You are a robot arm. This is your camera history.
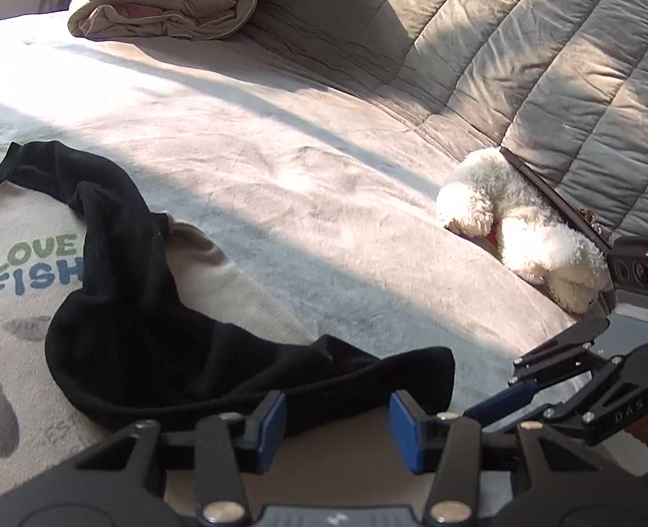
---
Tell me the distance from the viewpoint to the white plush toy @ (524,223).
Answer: Approx. 49.8 centimeters
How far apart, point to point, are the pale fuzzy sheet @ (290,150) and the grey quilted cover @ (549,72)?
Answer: Approx. 53.0 centimeters
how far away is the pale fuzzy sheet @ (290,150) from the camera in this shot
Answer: Approx. 49.9 centimeters
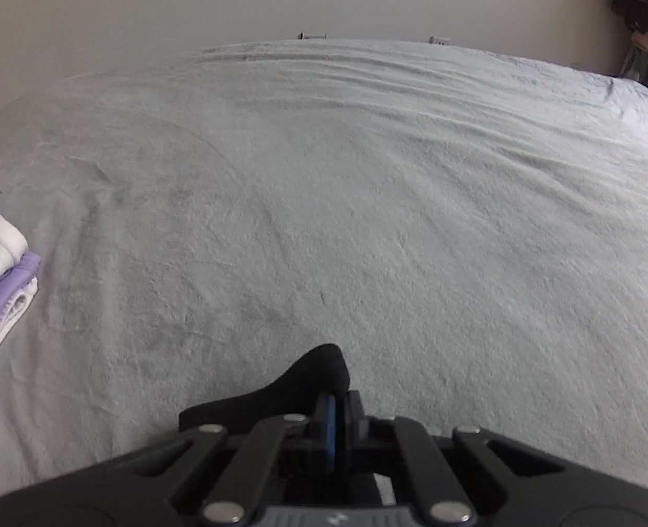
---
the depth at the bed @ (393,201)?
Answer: Approx. 30.0 centimeters
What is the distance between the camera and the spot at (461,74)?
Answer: Approx. 55.8 centimeters
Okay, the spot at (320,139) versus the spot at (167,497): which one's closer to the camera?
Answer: The spot at (167,497)
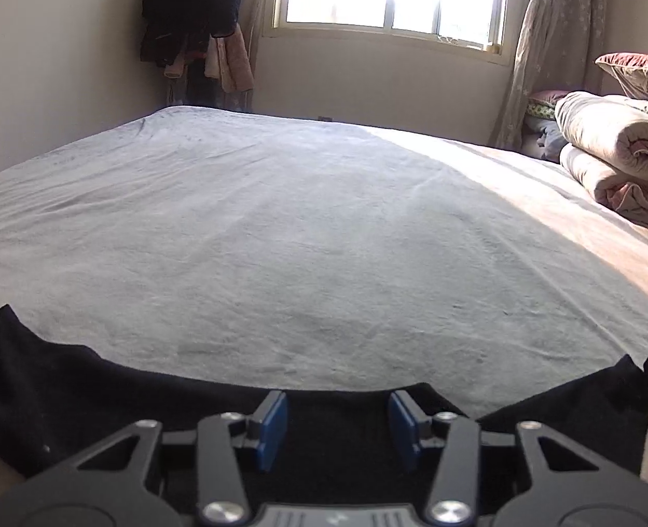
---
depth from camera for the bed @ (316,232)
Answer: Approx. 42.0 centimeters
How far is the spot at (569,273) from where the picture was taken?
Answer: Approx. 39.9 centimeters
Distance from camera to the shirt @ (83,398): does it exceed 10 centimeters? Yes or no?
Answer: Yes
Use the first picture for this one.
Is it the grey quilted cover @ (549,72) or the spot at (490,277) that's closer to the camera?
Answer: The spot at (490,277)
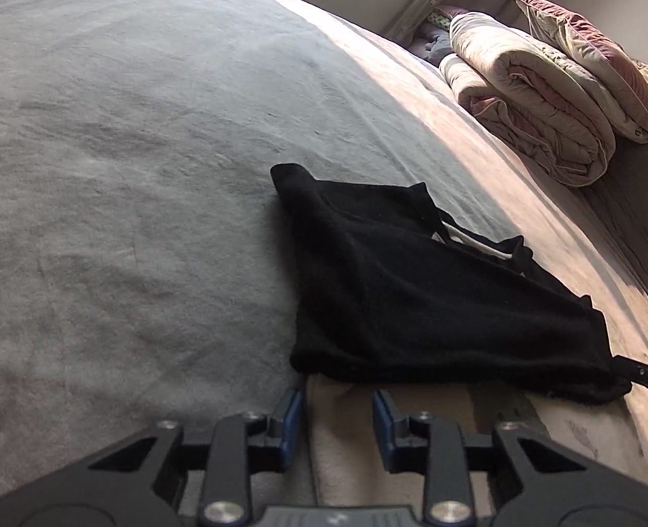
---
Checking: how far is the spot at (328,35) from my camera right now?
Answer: Approx. 76.6 centimeters
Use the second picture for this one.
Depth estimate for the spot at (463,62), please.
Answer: Approx. 61.2 centimeters
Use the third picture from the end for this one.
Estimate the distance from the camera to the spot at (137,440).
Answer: Approx. 16.3 centimeters
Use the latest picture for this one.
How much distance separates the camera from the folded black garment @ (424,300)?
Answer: Approx. 22.5 centimeters
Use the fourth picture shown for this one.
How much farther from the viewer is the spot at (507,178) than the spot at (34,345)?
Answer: Approx. 50.0 centimeters
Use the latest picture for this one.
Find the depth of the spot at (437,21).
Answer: Approx. 172.8 centimeters
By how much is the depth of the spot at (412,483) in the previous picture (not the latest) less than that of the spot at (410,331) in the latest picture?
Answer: 3.5 centimeters
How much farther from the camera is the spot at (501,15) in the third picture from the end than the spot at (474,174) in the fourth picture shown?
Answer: 71.1 centimeters
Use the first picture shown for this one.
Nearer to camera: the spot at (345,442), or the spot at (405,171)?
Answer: The spot at (345,442)
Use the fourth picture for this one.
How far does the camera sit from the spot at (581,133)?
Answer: Approx. 87.9 centimeters
